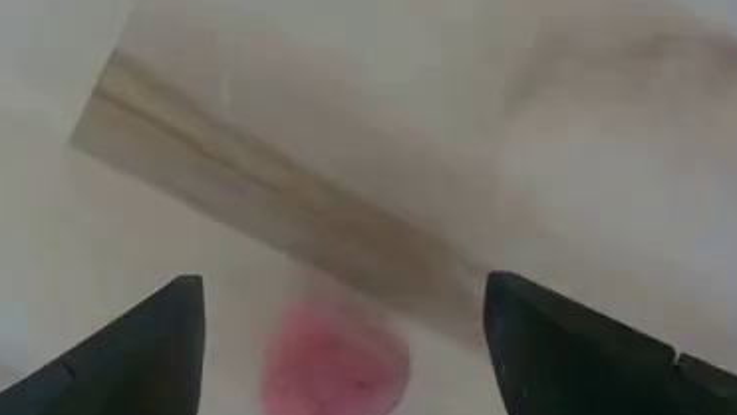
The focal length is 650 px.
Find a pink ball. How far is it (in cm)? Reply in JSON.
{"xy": [336, 360], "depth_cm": 15.0}
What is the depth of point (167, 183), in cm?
14.1
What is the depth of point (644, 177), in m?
0.142
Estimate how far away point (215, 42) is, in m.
0.134
